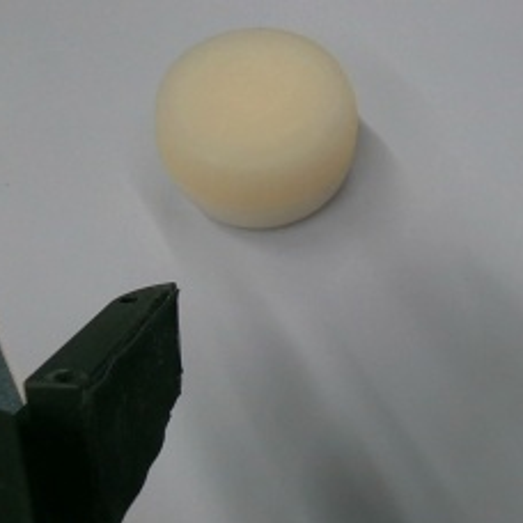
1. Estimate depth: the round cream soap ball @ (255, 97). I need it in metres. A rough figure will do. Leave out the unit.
0.15
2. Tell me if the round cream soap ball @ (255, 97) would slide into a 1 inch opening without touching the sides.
No.
